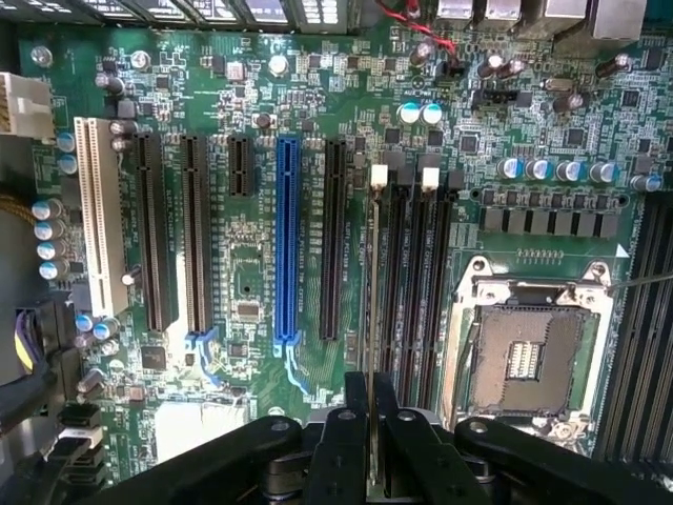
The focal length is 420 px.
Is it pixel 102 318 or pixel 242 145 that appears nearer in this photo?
pixel 242 145

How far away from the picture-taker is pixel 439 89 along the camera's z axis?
17.5 centimetres

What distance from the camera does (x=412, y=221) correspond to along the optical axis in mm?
185

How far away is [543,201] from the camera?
0.18 metres

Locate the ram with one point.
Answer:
(373,284)

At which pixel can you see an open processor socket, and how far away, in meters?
(526, 358), 0.201 meters

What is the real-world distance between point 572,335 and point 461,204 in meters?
0.09

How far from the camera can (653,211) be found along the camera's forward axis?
183mm

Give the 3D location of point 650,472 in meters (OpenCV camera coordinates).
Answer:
(0.158, 0.108, 0.205)

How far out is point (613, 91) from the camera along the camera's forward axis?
0.570ft

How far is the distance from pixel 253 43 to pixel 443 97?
83 millimetres

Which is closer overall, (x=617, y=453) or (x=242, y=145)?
(x=242, y=145)

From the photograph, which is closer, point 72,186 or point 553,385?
point 72,186

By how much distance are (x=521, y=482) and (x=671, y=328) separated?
16.2 centimetres

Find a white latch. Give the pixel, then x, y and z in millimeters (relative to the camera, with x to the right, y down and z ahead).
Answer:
(380, 176), at (18, -32, 165)

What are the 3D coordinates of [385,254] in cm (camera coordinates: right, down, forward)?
(2.3, -0.1, 19.0)

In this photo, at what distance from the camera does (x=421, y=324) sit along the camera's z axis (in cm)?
19.7

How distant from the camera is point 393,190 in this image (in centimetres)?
18.0

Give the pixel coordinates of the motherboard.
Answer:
(252, 284)

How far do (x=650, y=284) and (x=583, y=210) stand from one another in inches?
1.96

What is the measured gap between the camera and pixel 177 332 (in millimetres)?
202
